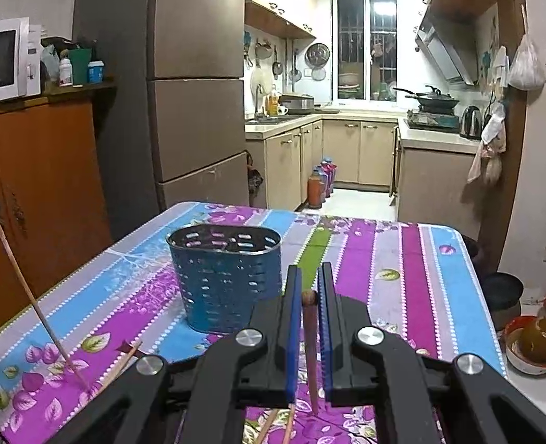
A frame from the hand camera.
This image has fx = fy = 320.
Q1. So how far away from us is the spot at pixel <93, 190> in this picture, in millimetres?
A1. Approximately 1050 mm

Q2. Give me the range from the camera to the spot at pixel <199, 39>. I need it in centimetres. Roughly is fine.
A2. Approximately 104 cm

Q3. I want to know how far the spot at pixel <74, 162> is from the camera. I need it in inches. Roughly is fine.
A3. Approximately 37 in

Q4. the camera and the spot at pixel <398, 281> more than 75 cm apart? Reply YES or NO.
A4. NO

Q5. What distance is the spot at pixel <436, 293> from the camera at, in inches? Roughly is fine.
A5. Approximately 19 in

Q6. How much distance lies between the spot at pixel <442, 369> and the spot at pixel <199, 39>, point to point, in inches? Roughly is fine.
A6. Approximately 49 in

